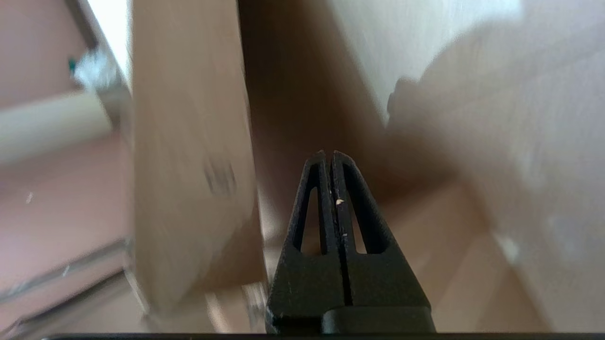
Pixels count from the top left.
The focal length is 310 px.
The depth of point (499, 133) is 0.126 m.
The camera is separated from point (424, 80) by 0.141 m.
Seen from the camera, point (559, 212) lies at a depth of 0.121 m.
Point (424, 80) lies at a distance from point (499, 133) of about 0.040 m.
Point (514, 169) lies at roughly 0.128 m from the camera.
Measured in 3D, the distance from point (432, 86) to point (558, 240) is 0.084 m.
